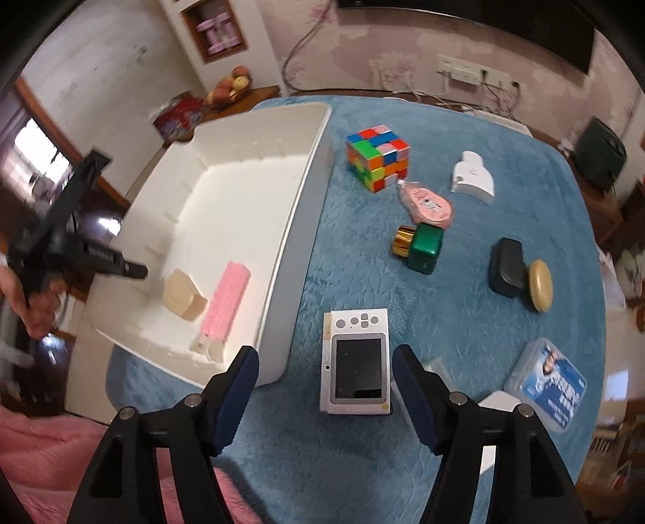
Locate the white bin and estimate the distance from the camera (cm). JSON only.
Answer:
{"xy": [282, 258], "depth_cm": 17.2}

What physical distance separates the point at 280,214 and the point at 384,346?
19.6 cm

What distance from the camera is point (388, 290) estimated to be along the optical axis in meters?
0.235

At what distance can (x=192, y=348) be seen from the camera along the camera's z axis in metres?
0.226

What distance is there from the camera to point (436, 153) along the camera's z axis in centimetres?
29.3

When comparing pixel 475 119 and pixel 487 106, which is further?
pixel 487 106

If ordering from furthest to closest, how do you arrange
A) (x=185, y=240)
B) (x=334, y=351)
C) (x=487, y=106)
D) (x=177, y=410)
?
(x=487, y=106)
(x=185, y=240)
(x=334, y=351)
(x=177, y=410)

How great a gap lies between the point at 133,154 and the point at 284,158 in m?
2.192

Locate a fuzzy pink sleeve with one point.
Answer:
[36, 455]

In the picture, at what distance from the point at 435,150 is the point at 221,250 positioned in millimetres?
326

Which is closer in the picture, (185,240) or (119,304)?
(119,304)

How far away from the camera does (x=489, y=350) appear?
0.636 ft

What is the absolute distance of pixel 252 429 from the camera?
20.5cm

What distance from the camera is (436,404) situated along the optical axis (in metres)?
0.070

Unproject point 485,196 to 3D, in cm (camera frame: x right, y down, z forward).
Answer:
(19.4, -10.9, 24.4)

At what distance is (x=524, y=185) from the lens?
251mm

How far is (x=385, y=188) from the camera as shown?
0.283m

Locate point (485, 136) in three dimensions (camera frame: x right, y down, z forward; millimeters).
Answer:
(265, -247, 296)

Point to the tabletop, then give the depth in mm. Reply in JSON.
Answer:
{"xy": [463, 315], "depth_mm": 212}

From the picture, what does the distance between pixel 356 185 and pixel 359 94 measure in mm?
992
